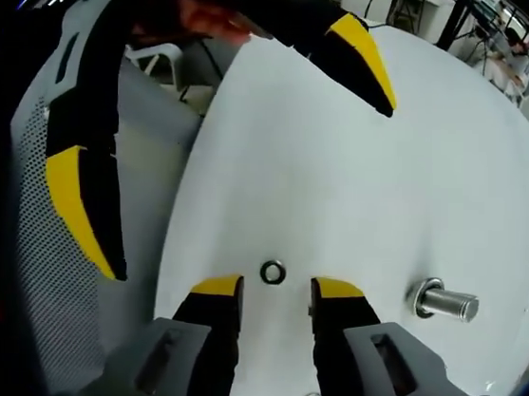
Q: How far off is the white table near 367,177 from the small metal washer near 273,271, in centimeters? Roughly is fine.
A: I'd say 11 cm.
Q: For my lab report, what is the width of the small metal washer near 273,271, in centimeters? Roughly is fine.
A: It measures about 2 cm.
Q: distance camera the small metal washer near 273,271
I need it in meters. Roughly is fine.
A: I'd estimate 0.14 m.
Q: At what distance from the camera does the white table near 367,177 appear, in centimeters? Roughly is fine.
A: 15 cm or so.
